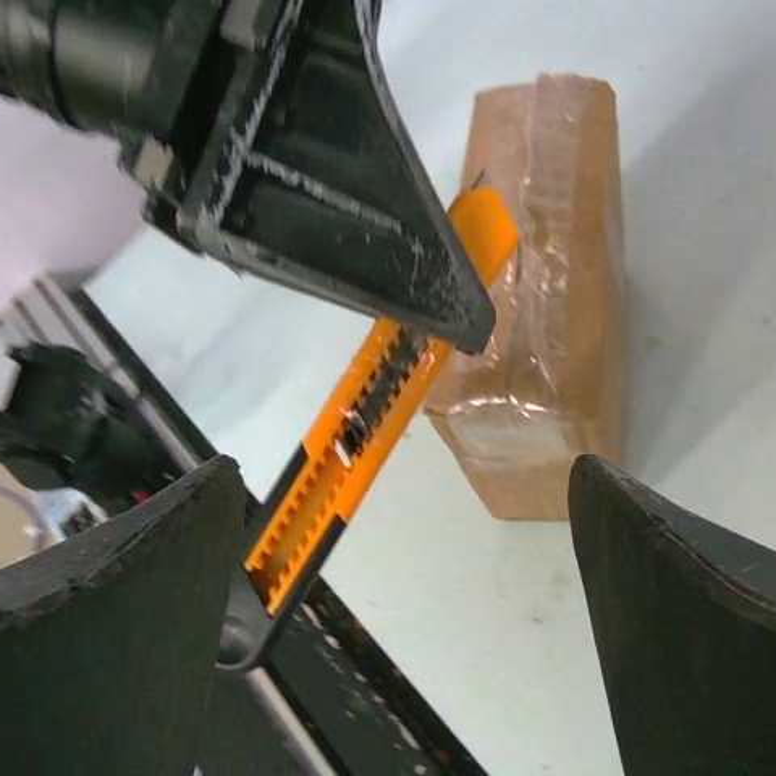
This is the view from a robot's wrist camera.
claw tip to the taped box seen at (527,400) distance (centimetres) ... 15.2
